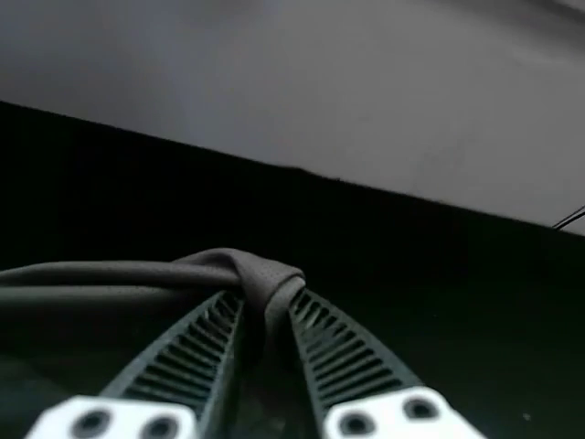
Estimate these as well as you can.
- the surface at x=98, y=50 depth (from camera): 0.349 meters
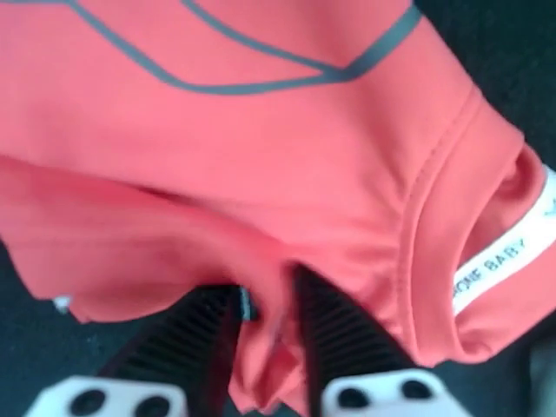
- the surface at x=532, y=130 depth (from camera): 0.127 meters
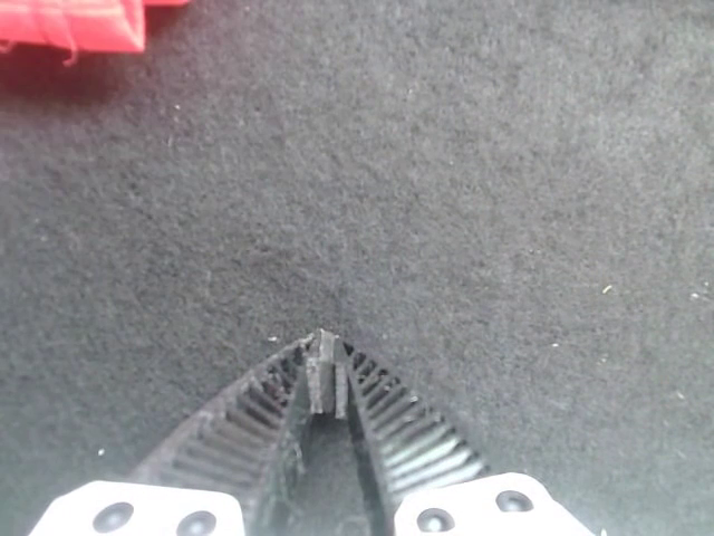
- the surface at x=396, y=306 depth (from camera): 0.125 meters
